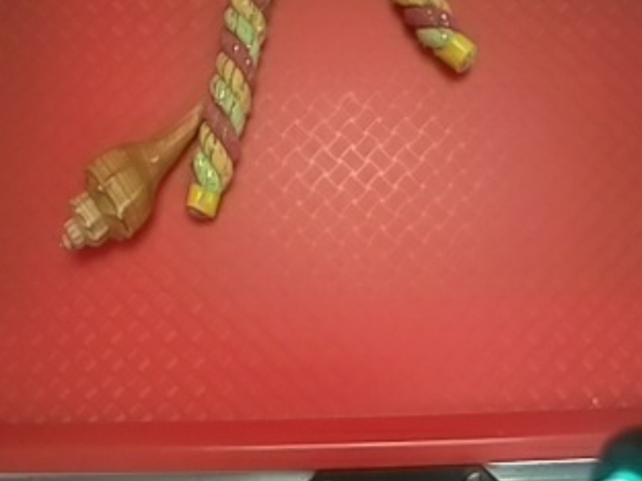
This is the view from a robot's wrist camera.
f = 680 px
<question>how far apart the point at [29, 455] and the tray at [340, 405]
Report lengths in mm.</question>
<answer>129 millimeters</answer>
<question>Depth estimate for the point at [381, 23], please. Report lengths in mm.</question>
<answer>306 millimeters</answer>
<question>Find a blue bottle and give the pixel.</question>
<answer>I don't see the blue bottle anywhere in the frame.</answer>
